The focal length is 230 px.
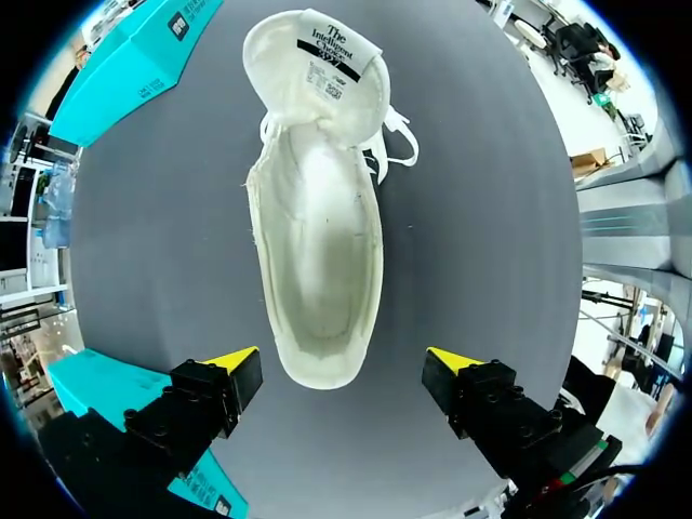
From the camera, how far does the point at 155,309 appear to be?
8.39 inches

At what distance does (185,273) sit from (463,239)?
0.309 meters

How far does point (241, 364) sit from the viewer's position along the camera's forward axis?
8.1 centimetres

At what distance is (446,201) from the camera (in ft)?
0.719

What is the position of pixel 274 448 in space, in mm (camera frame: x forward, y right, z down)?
(229, -96, 252)

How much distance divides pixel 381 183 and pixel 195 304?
240 millimetres

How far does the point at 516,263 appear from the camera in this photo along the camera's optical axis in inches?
8.94

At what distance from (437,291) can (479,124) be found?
8.75 inches

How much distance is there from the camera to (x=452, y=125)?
0.704 feet

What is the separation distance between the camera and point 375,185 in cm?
21.5

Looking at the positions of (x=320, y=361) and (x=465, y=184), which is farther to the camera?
(x=465, y=184)

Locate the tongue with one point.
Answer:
[324,54]

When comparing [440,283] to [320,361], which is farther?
[440,283]

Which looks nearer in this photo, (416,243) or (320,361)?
(320,361)

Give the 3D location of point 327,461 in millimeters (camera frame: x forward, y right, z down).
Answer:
(234, -24, 276)

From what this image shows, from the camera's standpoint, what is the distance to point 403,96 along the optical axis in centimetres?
21.1

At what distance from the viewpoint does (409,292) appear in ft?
0.731

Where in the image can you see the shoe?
[320,216]

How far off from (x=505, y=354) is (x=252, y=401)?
13.00 inches
